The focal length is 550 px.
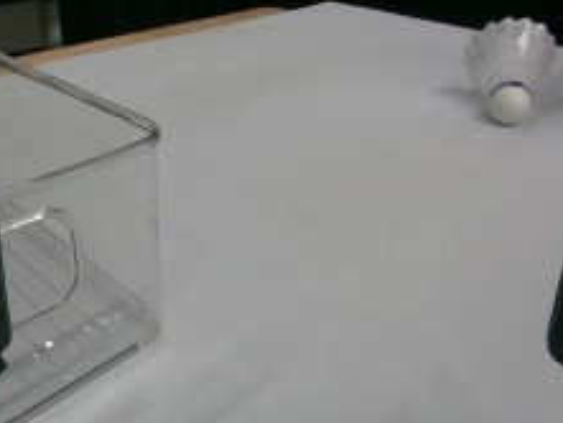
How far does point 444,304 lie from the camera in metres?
0.23

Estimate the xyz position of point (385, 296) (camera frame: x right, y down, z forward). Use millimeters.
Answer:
(42, 35, 231)

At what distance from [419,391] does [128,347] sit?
0.10 m

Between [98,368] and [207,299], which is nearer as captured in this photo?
[98,368]

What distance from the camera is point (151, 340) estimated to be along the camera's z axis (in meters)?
0.19

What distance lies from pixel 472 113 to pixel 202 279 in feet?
0.92

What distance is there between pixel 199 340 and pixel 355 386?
5.7cm

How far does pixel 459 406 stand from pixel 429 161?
0.19m

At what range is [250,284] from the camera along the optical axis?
0.23 meters

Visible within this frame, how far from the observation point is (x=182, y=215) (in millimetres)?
269

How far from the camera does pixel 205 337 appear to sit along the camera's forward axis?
0.656ft

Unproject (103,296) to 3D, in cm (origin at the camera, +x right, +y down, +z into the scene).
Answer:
(-5.5, 2.6, 16.5)

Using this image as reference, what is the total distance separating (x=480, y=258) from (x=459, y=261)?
0.01 meters

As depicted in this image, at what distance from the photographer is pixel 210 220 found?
0.27 meters

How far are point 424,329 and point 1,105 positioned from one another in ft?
0.64

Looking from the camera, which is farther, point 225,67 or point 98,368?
point 225,67

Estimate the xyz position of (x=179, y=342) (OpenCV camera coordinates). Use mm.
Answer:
(-37, 47, 196)

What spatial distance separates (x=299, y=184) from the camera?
30.7 cm

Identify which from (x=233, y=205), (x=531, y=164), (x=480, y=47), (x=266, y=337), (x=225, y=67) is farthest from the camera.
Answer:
(x=225, y=67)

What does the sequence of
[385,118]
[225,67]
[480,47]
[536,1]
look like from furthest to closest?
[536,1] → [225,67] → [480,47] → [385,118]

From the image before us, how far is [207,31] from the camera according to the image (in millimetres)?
561

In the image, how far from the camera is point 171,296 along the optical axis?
8.55 inches

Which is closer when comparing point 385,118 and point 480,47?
point 385,118
